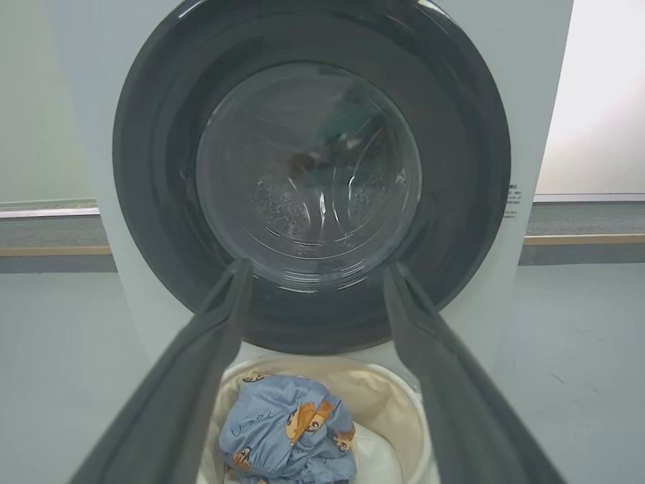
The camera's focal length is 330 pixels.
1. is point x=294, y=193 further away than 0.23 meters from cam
Yes
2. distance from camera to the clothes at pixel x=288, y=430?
0.419 meters, roughly.
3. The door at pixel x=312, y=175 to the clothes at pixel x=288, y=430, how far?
I'd say 0.338 meters.
